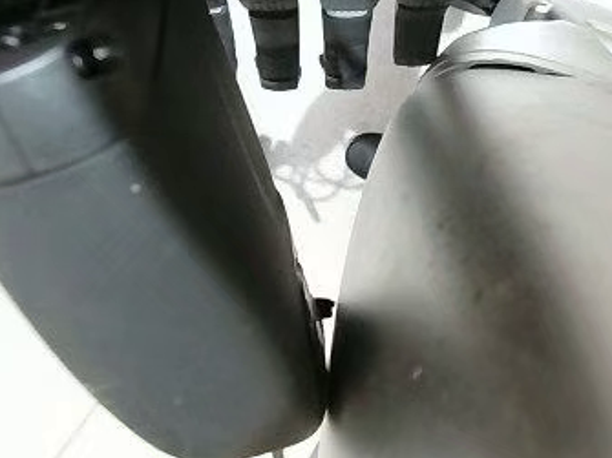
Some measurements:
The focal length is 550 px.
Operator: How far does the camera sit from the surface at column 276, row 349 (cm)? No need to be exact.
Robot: 8 cm.
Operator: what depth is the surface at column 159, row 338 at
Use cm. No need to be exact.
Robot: 7 cm.
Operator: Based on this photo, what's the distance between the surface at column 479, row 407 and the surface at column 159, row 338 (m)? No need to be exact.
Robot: 0.04 m.
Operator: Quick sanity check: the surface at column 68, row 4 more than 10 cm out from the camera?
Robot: Nope.
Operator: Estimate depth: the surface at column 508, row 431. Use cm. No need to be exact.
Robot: 6 cm.
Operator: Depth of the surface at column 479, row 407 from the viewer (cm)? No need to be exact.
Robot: 7 cm.
